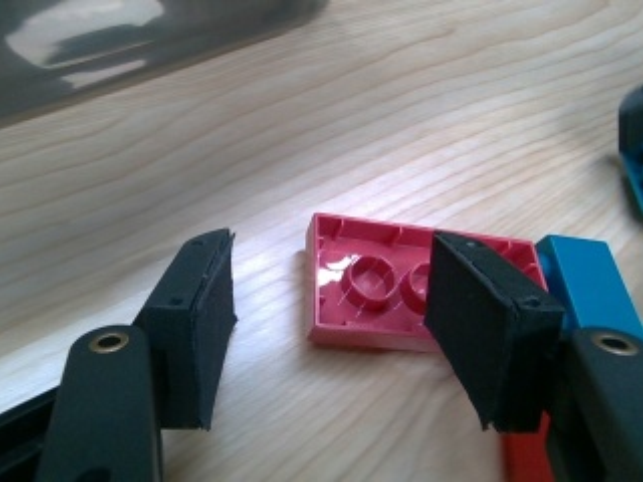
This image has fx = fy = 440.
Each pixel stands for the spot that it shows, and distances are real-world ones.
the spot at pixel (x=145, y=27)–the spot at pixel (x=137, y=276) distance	102 mm
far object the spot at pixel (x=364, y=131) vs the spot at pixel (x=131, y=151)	the spot at pixel (x=364, y=131)
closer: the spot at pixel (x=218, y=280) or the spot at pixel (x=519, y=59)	the spot at pixel (x=218, y=280)
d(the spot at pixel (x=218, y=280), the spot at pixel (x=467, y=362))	47 mm
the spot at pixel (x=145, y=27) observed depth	157 mm
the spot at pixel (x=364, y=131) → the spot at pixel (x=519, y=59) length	104 mm
